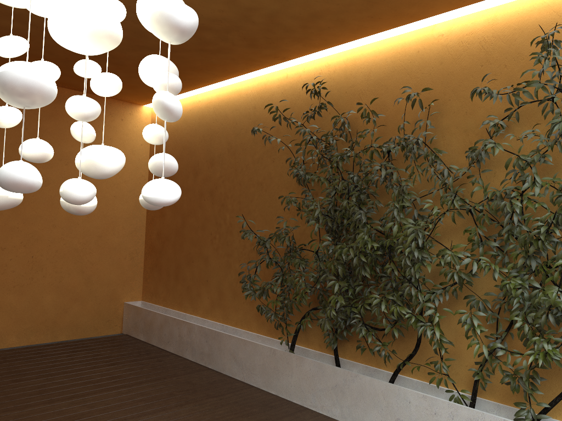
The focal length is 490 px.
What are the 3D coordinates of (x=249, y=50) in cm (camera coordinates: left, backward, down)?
(27, -428, -141)

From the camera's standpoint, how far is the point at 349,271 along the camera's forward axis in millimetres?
3855

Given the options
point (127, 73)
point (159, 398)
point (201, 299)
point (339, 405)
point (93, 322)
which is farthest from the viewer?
point (93, 322)

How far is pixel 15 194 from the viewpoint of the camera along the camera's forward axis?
4.18 ft

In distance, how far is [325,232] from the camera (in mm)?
4228

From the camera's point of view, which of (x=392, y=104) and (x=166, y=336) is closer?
(x=392, y=104)

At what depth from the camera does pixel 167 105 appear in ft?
3.38

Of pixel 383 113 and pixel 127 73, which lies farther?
pixel 127 73

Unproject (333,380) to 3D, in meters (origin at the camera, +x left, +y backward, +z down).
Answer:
(-0.40, -3.76, 1.31)

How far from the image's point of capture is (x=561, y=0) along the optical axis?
117 inches

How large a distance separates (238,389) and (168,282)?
2.11m

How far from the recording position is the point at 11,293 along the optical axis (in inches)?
212

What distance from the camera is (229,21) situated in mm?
3686

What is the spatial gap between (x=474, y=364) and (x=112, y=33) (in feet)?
10.0

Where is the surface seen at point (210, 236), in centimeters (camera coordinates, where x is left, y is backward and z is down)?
(79, -544, 29)

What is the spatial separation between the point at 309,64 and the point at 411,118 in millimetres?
1251

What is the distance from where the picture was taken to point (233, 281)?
5.11 m

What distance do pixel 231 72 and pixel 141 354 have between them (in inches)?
124

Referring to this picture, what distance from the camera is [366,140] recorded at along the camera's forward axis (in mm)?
3961

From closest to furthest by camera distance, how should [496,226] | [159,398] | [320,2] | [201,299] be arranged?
1. [496,226]
2. [320,2]
3. [159,398]
4. [201,299]

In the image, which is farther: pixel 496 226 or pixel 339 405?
pixel 339 405

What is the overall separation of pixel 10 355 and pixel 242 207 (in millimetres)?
2847

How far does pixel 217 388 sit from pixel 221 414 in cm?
59
